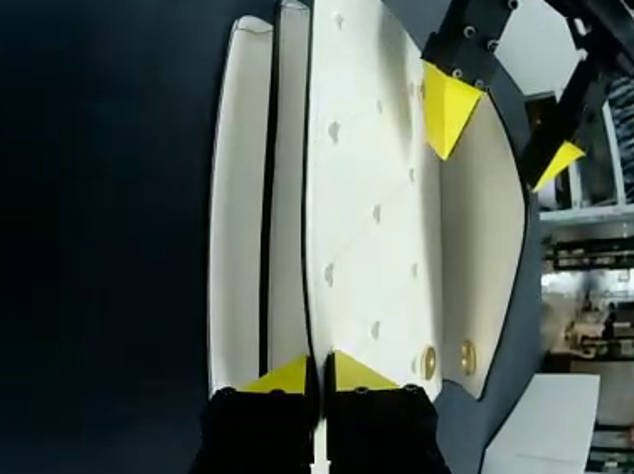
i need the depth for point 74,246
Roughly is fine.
Somewhere near 10 cm.
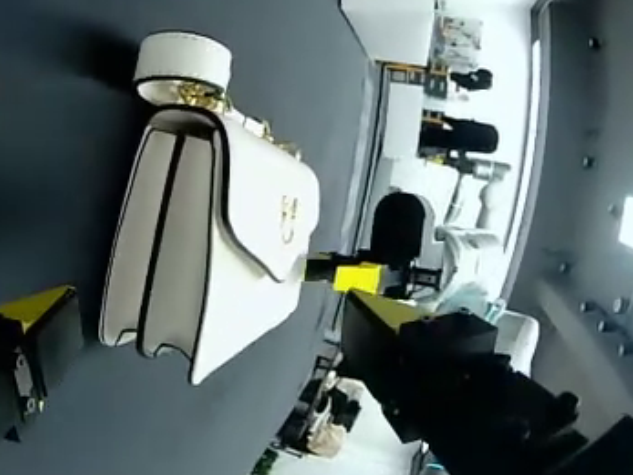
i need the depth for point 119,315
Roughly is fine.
Somewhere near 18 cm.
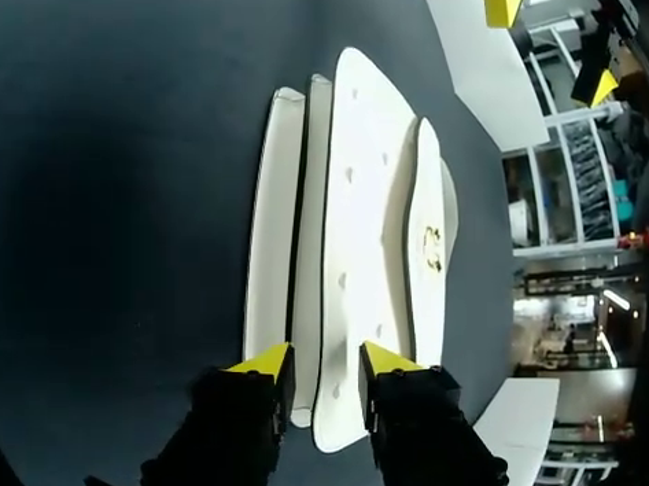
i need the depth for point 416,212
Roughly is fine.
Somewhere near 16 cm.
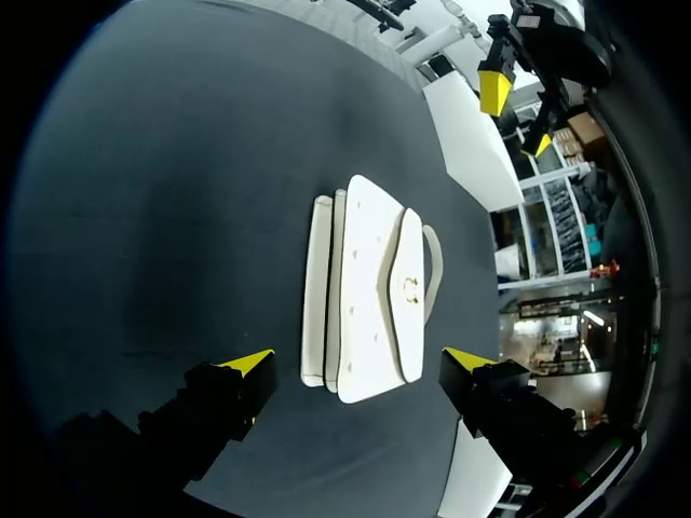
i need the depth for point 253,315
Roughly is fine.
Somewhere near 18 cm.
